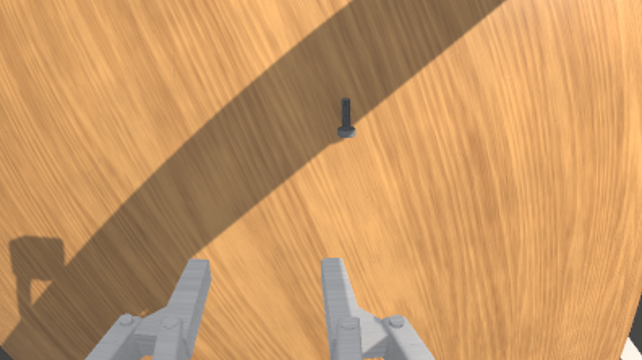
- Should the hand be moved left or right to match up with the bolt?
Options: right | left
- right
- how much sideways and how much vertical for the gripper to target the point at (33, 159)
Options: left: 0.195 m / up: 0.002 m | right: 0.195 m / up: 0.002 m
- left: 0.195 m / up: 0.002 m
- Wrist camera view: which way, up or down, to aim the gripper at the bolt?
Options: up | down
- up
